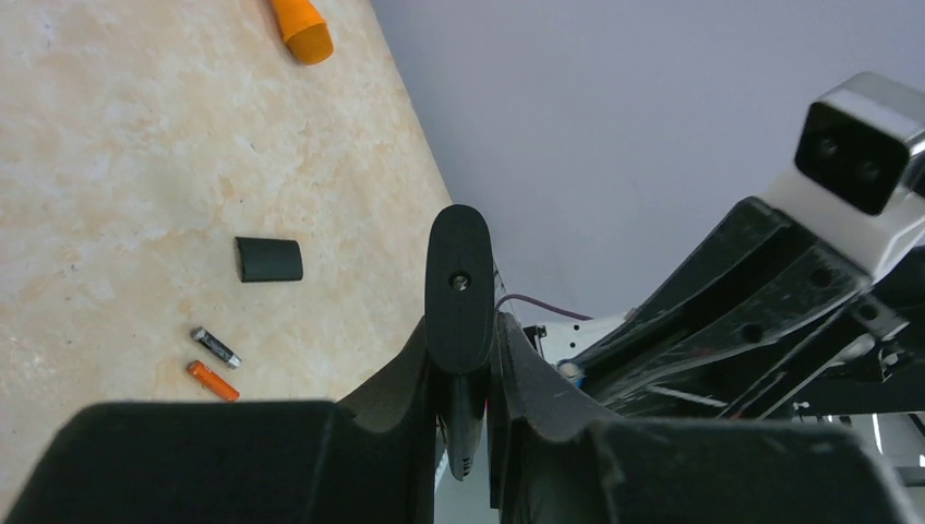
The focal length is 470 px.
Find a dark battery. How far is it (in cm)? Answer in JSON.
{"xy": [203, 337], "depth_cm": 34.3}
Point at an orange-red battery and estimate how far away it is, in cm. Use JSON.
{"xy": [201, 371], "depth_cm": 33.5}
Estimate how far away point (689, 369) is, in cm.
20.4
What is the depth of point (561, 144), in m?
0.784
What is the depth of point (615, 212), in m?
0.807
